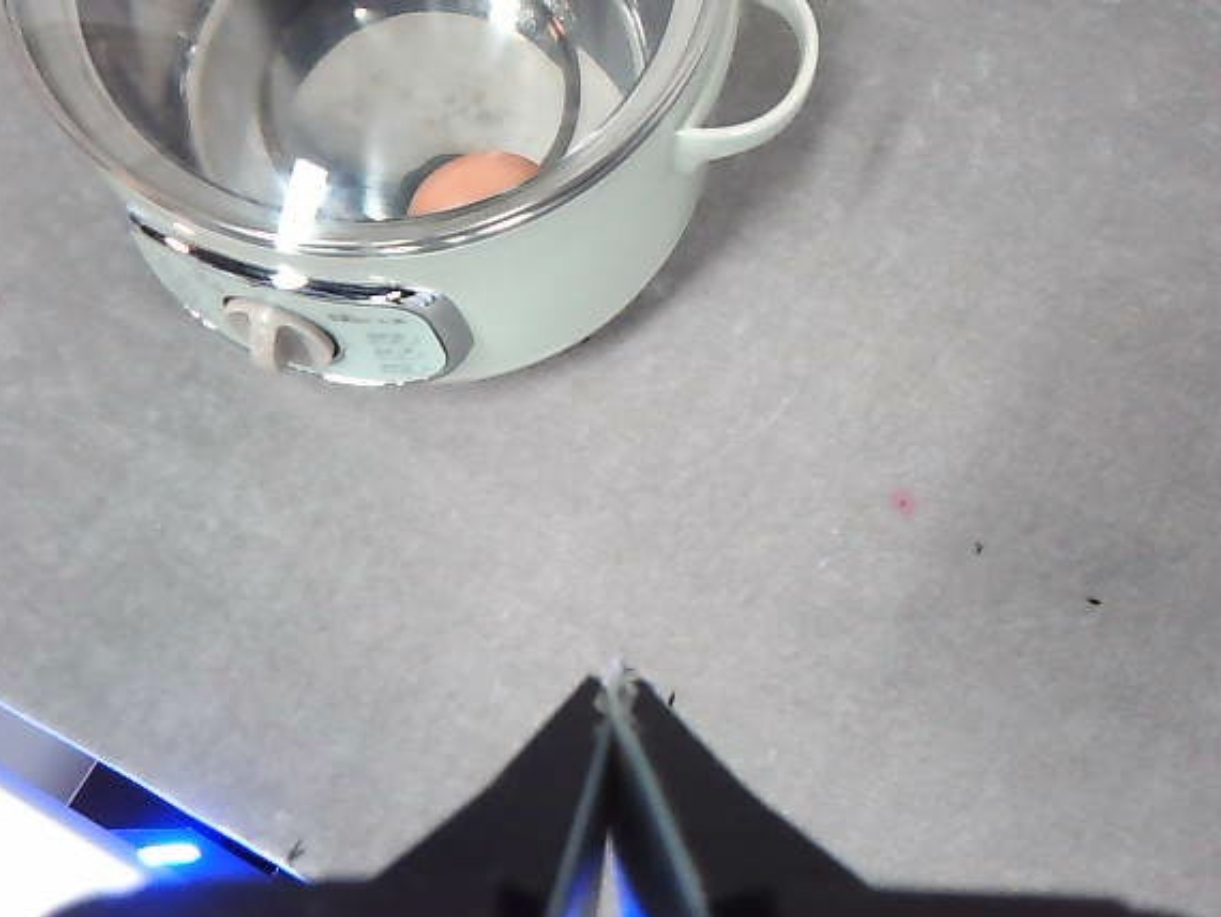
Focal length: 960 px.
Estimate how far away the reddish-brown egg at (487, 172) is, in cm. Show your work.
Real size ≈ 4.5 cm
Endpoints: (415, 197), (529, 159)
Size in pixels = √((529 - 415)² + (197 - 159)²) = 120 px
Distance from the camera = focal length · real size / size in pixels = 960 · 4.5 / 120 = 36.0 cm
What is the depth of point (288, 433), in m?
0.424
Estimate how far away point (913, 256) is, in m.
0.446
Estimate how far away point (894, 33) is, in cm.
46.9
